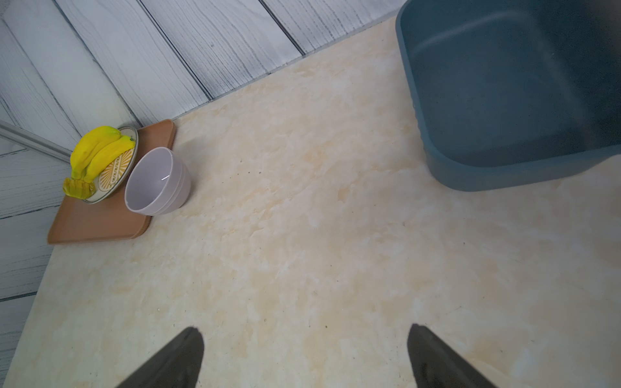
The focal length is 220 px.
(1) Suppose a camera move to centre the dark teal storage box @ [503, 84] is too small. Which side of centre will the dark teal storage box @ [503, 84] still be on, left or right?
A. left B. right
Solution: B.
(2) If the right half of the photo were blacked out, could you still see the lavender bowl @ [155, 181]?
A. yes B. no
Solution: A.
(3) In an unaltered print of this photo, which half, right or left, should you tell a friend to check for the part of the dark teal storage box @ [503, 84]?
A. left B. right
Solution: B.
